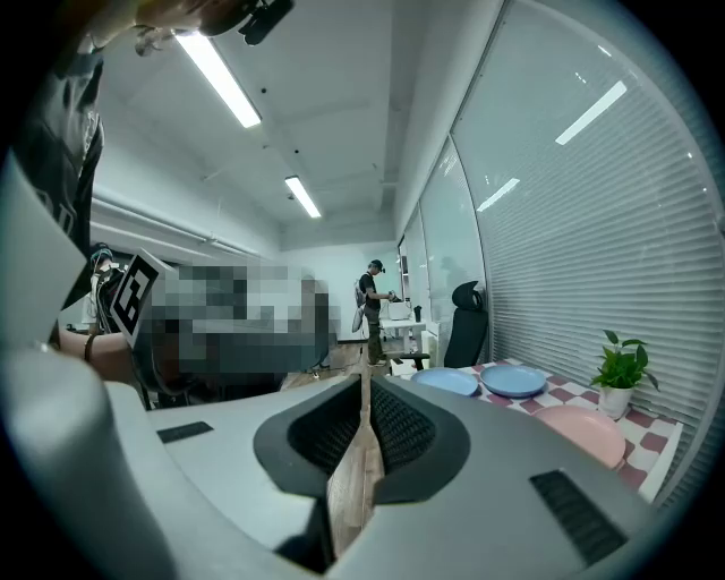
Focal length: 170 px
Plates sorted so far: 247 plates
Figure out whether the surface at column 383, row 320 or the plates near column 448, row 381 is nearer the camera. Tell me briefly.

I'd say the plates near column 448, row 381.

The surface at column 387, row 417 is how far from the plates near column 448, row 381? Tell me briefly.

Somewhere around 0.69 m.

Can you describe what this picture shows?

A wide fisheye view past a gripper's jaws shows an office-like room with a person in a cap standing at a white desk, a dark chair, and a checkered table holding plates and a potted plant.

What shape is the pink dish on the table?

The pink dish is round.

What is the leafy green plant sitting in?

The leafy green plant is in a small white pot.

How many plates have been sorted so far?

So far, 247 plates have been sorted.

